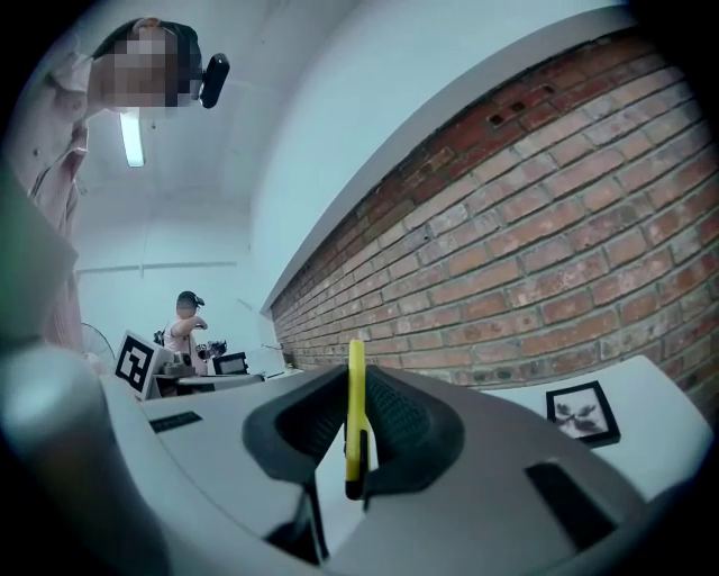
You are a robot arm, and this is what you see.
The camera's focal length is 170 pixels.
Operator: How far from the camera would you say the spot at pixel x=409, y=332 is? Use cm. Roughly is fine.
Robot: About 52 cm.
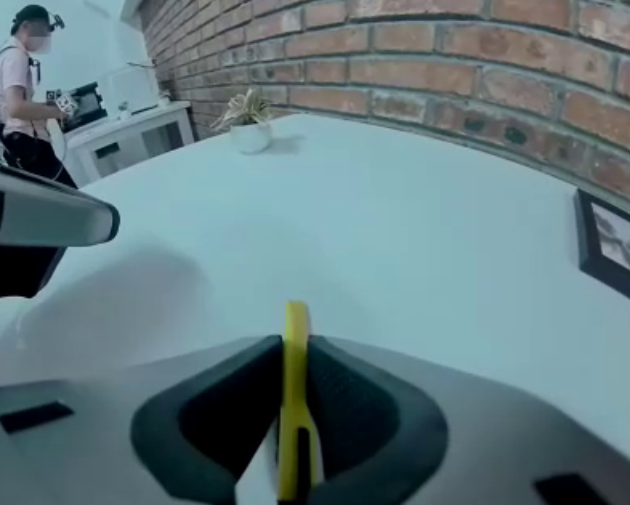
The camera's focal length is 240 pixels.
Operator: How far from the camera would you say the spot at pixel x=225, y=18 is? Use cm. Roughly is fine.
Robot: About 50 cm.
